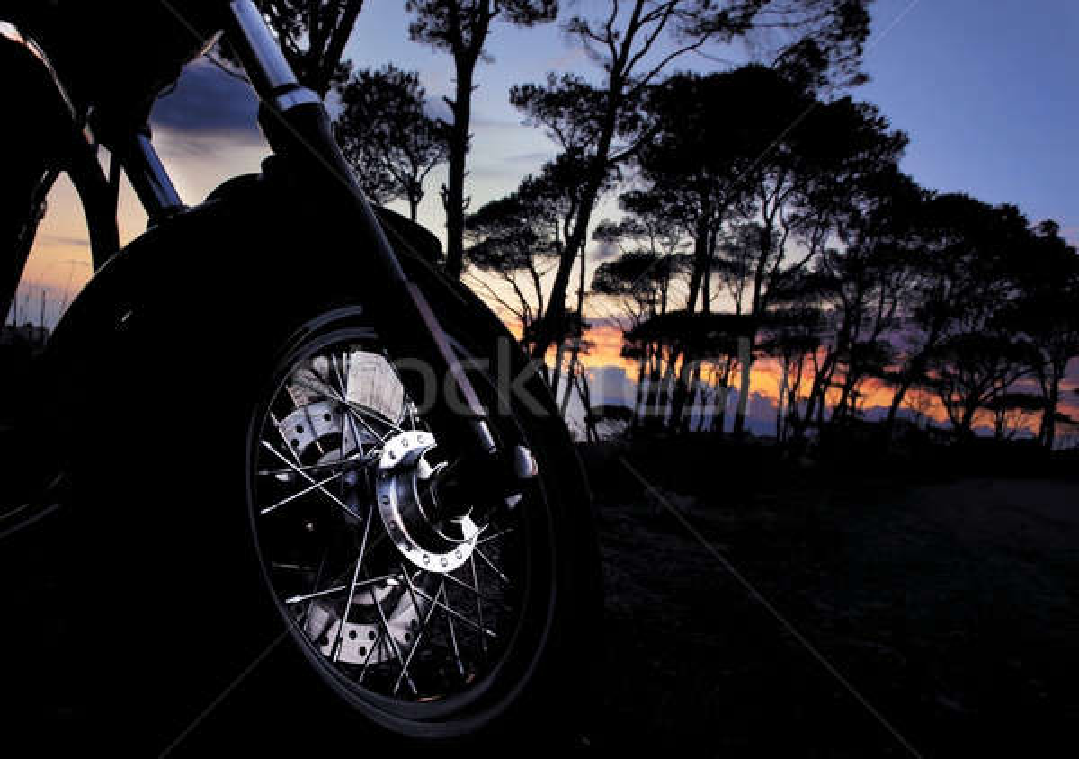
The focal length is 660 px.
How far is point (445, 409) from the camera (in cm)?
62.5
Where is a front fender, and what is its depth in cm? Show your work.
Position in the image: (247, 286)
Endpoints: (74, 301), (473, 294)
Span in the image = sqrt((473 - 74)**2 + (301 - 294)**2) = 399 px
Physical span ~ 36.2 cm
Depth = focal length * physical span / span in the image = 660 * 36.2 / 399 = 59.9 cm
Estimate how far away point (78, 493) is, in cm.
50.4
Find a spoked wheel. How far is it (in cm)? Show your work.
Position in the image: (396, 545)
Endpoints: (288, 355), (493, 718)
Span in the image = sqrt((493 - 288)**2 + (718 - 355)**2) = 417 px
Physical span ~ 47.7 cm
Depth = focal length * physical span / span in the image = 660 * 47.7 / 417 = 75.5 cm
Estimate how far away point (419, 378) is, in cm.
62.8
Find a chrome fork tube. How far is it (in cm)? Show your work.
Position in the image: (150, 177)
Endpoints: (130, 137), (166, 216)
Span in the image = sqrt((166 - 130)**2 + (216 - 137)**2) = 87 px
Physical span ~ 12.5 cm
Depth = focal length * physical span / span in the image = 660 * 12.5 / 87 = 94.8 cm
